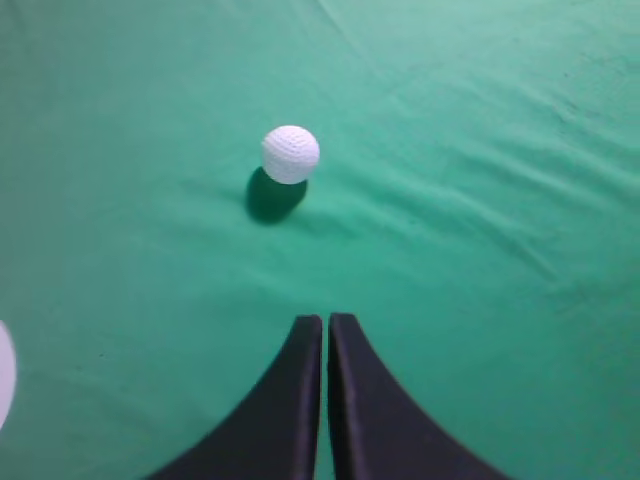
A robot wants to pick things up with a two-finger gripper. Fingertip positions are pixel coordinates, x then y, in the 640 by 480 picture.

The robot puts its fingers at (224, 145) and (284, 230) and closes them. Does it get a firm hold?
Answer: No

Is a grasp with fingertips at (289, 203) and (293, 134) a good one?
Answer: Yes

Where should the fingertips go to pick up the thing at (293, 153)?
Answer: [[233, 155], [343, 175]]

